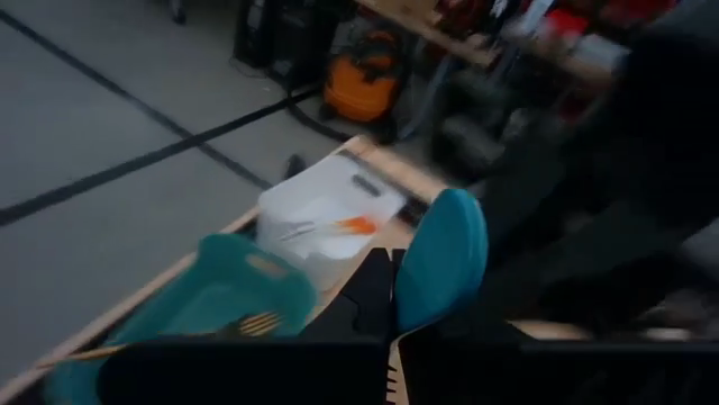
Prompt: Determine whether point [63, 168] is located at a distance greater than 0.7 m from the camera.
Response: Yes

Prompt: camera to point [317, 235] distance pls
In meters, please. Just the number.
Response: 0.55

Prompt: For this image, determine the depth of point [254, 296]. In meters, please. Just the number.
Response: 0.44

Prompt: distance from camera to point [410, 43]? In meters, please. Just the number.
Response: 2.75

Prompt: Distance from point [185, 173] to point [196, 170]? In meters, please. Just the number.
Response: 0.06

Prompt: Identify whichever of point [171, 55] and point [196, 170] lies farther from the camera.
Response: point [171, 55]

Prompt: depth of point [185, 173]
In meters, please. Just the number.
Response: 1.72

